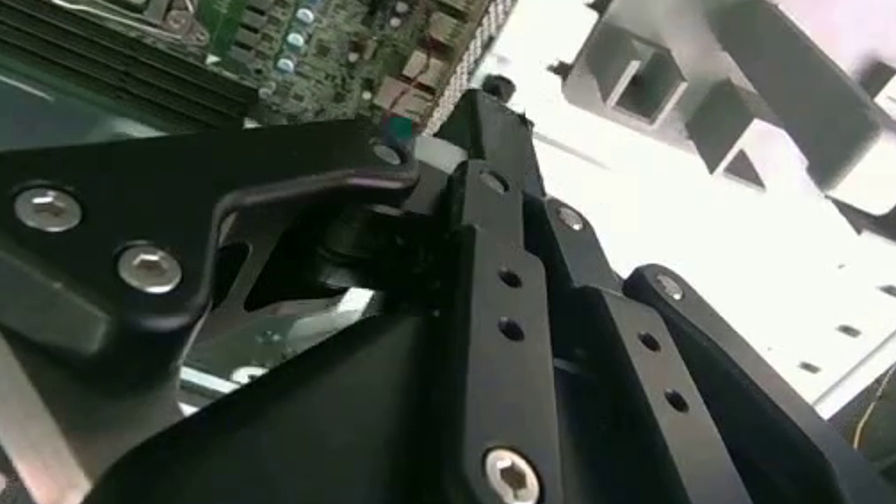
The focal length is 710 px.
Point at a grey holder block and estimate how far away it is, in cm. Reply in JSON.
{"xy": [864, 157], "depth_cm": 23.4}
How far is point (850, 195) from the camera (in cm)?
24.2
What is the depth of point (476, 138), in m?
0.148
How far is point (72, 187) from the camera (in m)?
0.079
